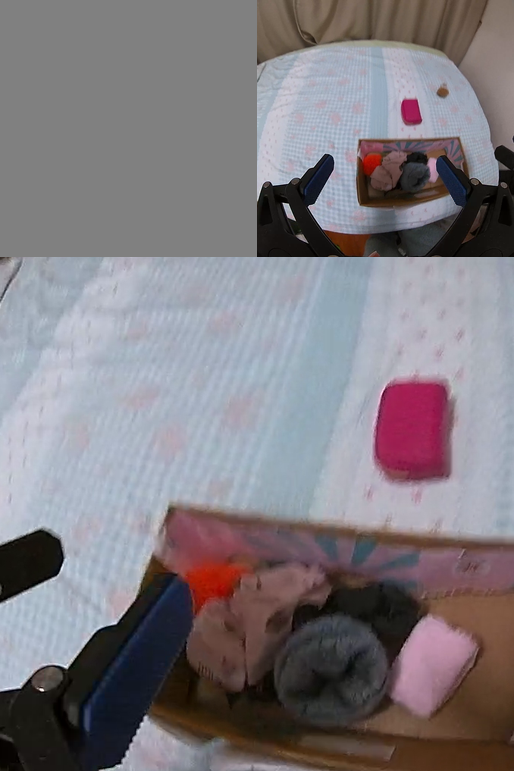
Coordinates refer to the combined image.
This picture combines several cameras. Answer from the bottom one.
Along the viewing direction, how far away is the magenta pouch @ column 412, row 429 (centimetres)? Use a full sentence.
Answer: The depth of the magenta pouch @ column 412, row 429 is 40.5 centimetres.
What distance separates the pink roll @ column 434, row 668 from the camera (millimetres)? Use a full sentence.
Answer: The pink roll @ column 434, row 668 appears at a camera distance of 318 millimetres.
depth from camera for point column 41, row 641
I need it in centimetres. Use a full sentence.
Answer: The range from the camera to point column 41, row 641 is 49.8 centimetres.
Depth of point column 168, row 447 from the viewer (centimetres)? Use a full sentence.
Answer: Point column 168, row 447 has a depth from the camera of 54.7 centimetres.
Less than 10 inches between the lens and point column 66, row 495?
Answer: no
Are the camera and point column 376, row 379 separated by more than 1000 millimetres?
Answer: no
